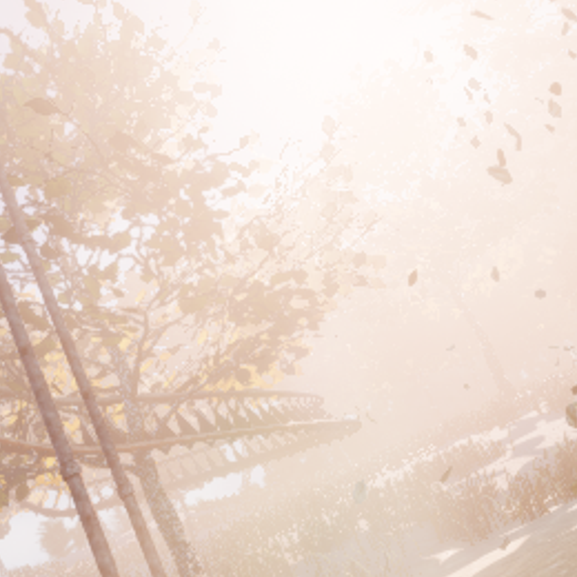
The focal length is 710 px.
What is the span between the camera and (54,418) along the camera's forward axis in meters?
7.47

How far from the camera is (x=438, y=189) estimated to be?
152 ft

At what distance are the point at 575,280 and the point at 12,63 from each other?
45.4m

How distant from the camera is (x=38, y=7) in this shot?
19.7 metres

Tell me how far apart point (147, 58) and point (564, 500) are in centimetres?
1846

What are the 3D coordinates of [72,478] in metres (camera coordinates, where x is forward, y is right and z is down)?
(7.22, -2.15, 1.90)

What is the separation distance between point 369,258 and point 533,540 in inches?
384

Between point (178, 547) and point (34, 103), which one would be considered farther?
point (178, 547)

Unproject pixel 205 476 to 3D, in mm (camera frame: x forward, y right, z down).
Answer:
(40289, -4596, 10600)

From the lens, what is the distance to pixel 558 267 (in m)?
56.1

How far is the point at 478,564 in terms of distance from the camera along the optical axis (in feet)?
57.3

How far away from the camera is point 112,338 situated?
65.0 feet

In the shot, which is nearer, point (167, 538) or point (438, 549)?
point (167, 538)

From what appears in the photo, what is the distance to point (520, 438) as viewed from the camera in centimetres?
3545

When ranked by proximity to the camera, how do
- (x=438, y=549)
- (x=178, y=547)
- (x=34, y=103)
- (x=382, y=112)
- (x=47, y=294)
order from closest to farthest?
(x=47, y=294) → (x=34, y=103) → (x=178, y=547) → (x=438, y=549) → (x=382, y=112)

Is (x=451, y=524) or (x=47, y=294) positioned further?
(x=451, y=524)

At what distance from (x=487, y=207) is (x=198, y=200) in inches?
1282

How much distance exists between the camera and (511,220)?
163 ft

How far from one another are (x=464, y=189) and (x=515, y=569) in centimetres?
3712

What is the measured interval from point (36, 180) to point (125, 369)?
6.03m

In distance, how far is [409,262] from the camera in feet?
158

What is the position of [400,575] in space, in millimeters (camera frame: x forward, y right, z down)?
(19921, 3222, 8156)

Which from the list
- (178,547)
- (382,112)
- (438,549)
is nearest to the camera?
(178,547)
